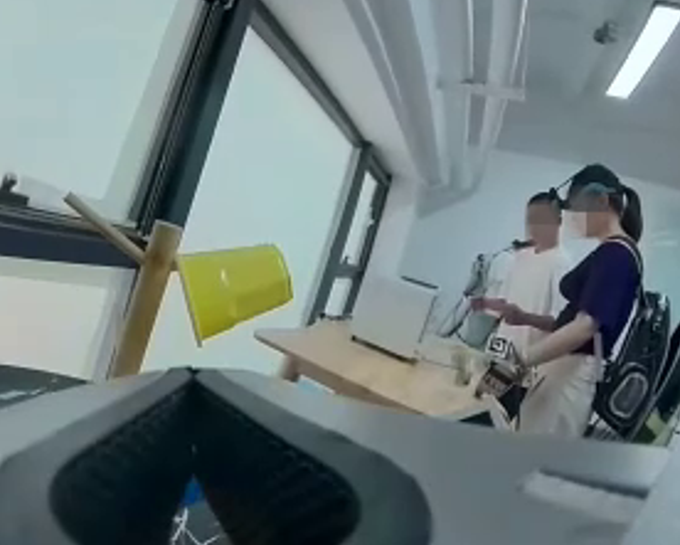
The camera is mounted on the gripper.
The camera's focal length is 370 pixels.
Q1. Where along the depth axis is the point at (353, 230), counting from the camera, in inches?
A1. ~121.6 inches

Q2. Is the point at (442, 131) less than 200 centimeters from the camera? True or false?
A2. False

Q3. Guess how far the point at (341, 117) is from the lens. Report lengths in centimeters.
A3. ~203.0 centimeters

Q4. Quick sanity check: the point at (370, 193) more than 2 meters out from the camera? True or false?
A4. True

